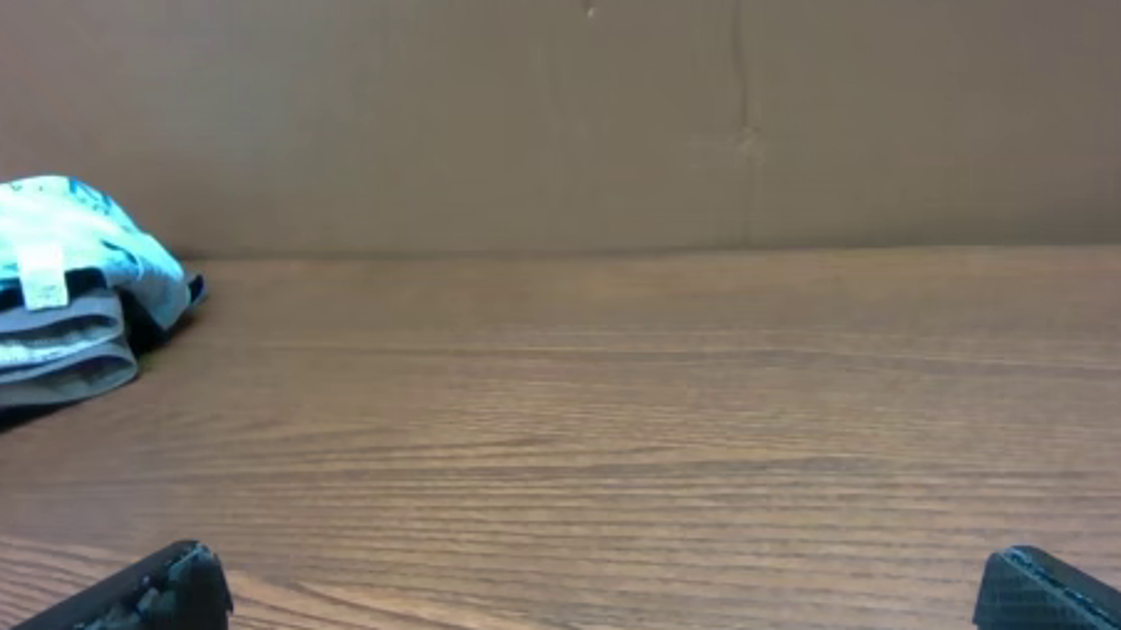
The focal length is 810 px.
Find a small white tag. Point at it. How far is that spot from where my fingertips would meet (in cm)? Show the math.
Where the fingertips would meet: at (598, 587), depth ≈ 9.5 cm
Small white tag: at (43, 269), depth ≈ 56.4 cm
Forward = object depth − fingertip depth = 56.4 − 9.5 = 46.9 cm
Right of the fingertips ≈ -39.3 cm
Down from the fingertips ≈ -5.1 cm
Straight-line distance = √(forward² + right² + down²) = √(46.9² + (-39.3)² + (-5.1)²) = 61.4 cm
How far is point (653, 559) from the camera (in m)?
0.352
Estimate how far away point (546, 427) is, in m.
0.457
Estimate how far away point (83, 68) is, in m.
0.748
